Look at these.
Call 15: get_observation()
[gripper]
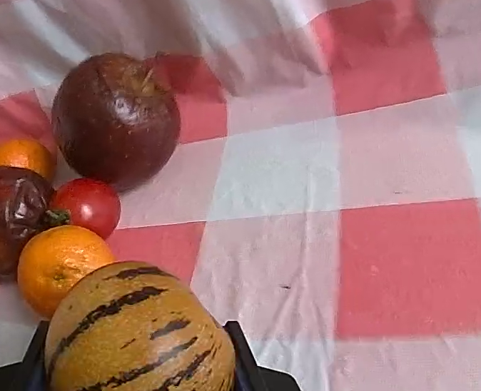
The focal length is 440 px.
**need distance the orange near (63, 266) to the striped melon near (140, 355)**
7.8 cm

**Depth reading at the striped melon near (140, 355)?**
8.1 cm

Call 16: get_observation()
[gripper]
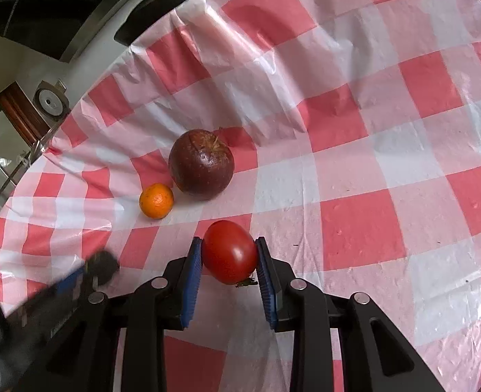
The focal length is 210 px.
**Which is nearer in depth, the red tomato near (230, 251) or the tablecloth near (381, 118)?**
the red tomato

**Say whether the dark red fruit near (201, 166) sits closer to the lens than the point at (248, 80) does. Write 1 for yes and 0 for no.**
0

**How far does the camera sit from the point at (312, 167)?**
17.7 cm

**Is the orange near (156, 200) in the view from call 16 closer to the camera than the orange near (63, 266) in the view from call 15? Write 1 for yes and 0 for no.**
0

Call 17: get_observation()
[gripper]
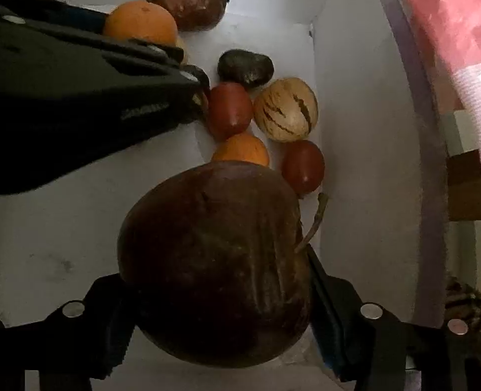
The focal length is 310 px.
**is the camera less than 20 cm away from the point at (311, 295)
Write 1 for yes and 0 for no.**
1

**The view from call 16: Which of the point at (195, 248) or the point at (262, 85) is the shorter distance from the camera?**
the point at (195, 248)

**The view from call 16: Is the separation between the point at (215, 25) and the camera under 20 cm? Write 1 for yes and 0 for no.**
1

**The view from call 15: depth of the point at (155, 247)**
18.4 cm

